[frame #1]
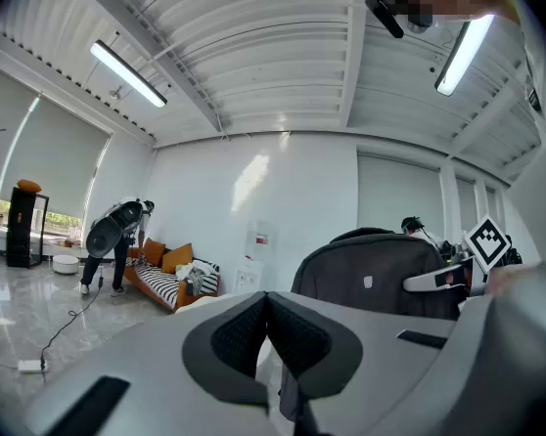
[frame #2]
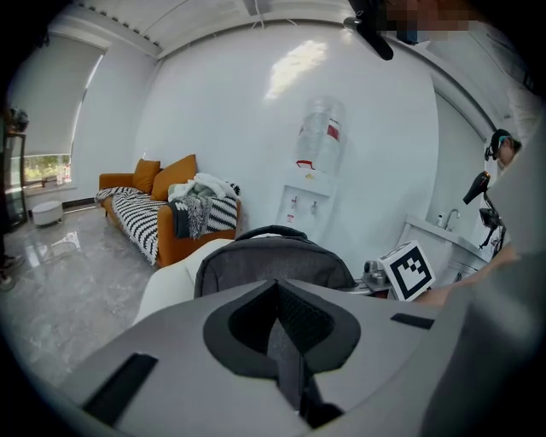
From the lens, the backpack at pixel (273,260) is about 0.7 feet away.
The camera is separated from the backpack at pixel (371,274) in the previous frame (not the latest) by 0.9 feet.
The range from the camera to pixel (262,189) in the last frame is 3.3 feet.
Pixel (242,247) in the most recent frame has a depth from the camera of 0.8 feet.
